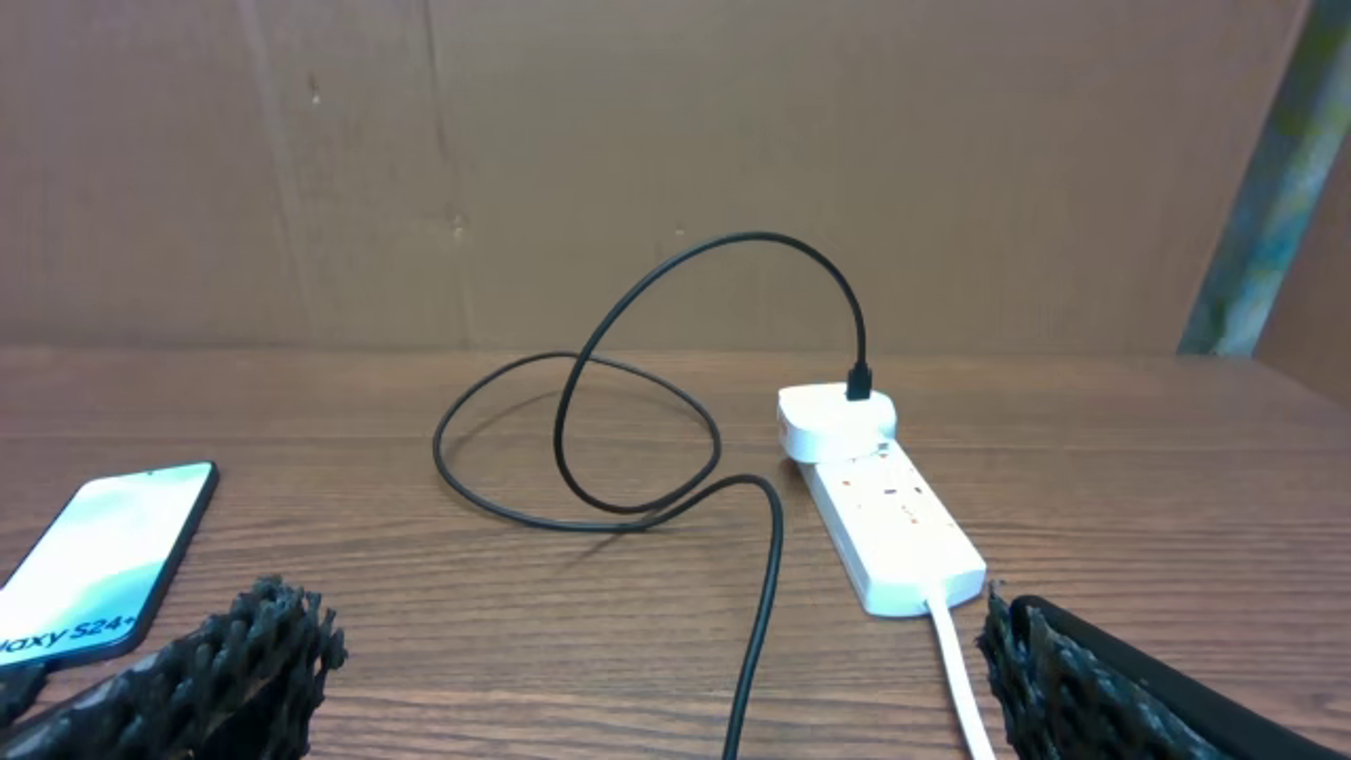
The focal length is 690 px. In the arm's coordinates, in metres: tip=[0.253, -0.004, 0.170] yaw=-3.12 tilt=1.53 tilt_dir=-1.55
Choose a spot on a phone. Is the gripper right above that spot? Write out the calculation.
Phone: pixel (87, 587)
Spot straight below the gripper: below the picture
Gap right in the picture ≈ -0.292 m
Gap up in the picture ≈ 0.186 m
Picture right, in the arm's axes = (cos(yaw), sin(yaw)) = (cos(-3.12), sin(-3.12)) = (-1.000, -0.022)
Picture up, in the arm's axes = (-sin(yaw), cos(yaw)) = (0.022, -1.000)
Move = gap right × picture right + gap up × picture up = -0.292 × (-1.000, -0.022) + 0.186 × (0.022, -1.000) = (0.296, -0.180) m
New position = tip + move = (0.253, -0.004) + (0.296, -0.180) = (0.549, -0.184) m
Distance to move = √(0.296² + (-0.180)²) = 0.346 m
Lined up (within 0.02 m)? 0.346 ≥ 0.02, so no
